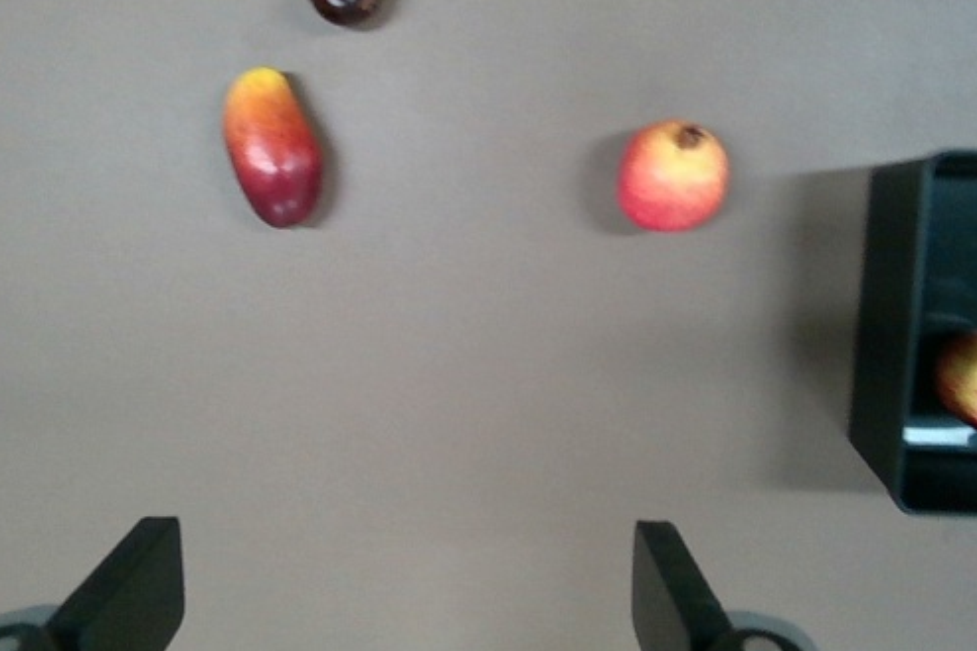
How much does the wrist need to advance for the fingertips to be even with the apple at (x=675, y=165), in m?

0.366 meters in the pointing direction.

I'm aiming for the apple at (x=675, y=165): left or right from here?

The apple at (x=675, y=165)? right.

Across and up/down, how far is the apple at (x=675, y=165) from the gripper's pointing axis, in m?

The gripper should go 0.159 meters to the right and 0.103 meters up.

